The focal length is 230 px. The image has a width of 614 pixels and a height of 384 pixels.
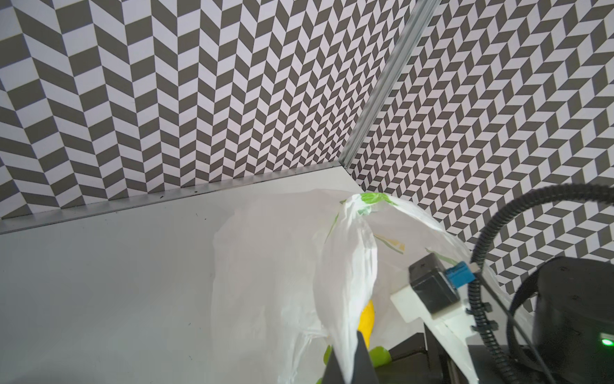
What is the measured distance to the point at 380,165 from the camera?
2.186ft

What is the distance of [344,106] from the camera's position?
22.98 inches

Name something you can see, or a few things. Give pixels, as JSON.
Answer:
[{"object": "plastic bag", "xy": [272, 271]}]

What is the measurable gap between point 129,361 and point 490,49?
0.734 metres

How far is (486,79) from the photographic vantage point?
0.448 m

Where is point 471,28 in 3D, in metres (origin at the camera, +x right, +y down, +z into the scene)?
(0.333, -0.309, 0.447)

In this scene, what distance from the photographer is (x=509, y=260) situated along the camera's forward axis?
47.6cm

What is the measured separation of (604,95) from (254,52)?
57.5cm

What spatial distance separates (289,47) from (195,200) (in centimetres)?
29.9

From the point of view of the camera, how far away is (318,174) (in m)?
0.648

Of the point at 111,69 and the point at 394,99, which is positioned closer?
the point at 111,69

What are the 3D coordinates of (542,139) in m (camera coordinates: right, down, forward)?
(0.459, -0.099, 0.400)

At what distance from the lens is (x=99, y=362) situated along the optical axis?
0.274 metres

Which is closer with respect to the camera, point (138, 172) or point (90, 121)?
point (90, 121)

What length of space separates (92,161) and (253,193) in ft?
0.787

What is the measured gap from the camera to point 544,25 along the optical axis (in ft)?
1.215

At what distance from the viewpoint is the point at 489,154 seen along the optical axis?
1.532 ft

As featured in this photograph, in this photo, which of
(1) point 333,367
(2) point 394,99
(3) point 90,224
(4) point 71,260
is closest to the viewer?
(1) point 333,367
